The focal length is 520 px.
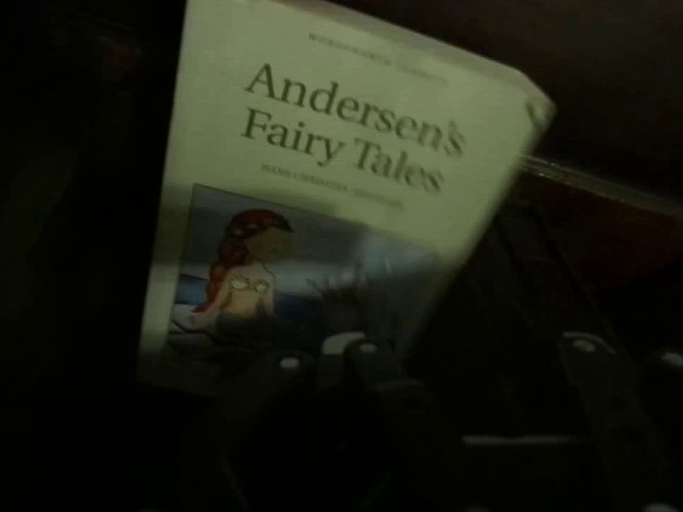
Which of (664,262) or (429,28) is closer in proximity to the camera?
(429,28)

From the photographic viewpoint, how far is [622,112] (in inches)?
9.16

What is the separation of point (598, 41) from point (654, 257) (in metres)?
0.146

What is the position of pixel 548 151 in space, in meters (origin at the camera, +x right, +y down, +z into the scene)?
(0.098, -0.049, 0.244)

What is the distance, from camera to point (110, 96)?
208 millimetres

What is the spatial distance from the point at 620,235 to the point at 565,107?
92 millimetres

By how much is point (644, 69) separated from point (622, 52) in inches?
0.59

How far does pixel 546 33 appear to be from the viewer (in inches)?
8.13

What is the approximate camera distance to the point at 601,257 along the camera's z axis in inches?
11.69

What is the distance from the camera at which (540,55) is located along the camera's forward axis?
8.35 inches

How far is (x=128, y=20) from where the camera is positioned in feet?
0.627

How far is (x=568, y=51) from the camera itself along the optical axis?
0.695ft

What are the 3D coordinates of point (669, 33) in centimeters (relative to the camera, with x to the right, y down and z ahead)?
(13.3, -9.1, 21.0)

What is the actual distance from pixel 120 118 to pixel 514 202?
182mm

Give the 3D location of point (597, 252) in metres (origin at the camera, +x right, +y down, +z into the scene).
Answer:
(0.146, -0.002, 0.293)

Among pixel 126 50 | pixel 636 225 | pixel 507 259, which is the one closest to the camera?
pixel 126 50

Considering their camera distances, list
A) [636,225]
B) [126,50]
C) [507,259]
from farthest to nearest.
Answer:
[636,225], [507,259], [126,50]

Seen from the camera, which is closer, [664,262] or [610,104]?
[610,104]

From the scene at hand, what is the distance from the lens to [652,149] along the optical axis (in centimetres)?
24.8

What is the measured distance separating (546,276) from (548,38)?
0.318 feet

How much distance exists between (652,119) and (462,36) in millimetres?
103

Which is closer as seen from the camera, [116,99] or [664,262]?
[116,99]

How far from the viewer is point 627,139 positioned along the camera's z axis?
0.797 feet
